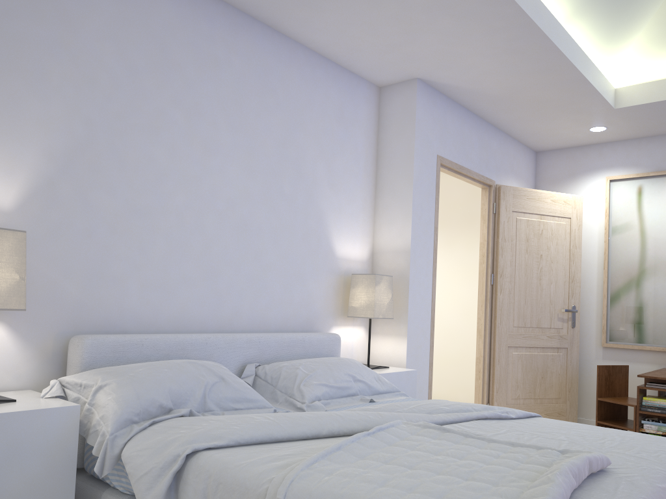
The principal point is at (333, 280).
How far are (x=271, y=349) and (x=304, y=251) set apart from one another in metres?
0.70

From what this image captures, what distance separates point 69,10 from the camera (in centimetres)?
233

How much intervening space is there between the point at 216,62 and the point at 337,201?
113 cm

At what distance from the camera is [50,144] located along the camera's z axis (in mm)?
2276

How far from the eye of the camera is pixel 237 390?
7.68 ft

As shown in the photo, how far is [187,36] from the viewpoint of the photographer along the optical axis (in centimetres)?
277

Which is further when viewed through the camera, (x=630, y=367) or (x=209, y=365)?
(x=630, y=367)

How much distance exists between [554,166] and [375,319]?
259cm

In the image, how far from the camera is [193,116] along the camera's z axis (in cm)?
280

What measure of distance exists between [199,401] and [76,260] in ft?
2.58

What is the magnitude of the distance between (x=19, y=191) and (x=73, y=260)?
1.09ft

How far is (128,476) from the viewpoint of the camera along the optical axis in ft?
6.40

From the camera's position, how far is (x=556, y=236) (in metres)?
4.85

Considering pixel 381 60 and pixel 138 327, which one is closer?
pixel 138 327

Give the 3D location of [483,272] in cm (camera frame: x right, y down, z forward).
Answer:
(122, -6, 466)

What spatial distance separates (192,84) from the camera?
2.79 metres

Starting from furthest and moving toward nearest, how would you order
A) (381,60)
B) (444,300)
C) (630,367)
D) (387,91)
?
(444,300) → (630,367) → (387,91) → (381,60)

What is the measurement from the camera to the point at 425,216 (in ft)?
12.7

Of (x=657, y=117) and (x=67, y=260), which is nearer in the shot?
(x=67, y=260)

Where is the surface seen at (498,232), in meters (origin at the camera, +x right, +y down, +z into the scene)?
(1.34, -0.39, 4.67)

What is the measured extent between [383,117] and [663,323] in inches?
111

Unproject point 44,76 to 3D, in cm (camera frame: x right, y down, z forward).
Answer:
(-113, -80, 226)

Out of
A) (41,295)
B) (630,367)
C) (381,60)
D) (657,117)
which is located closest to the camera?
(41,295)
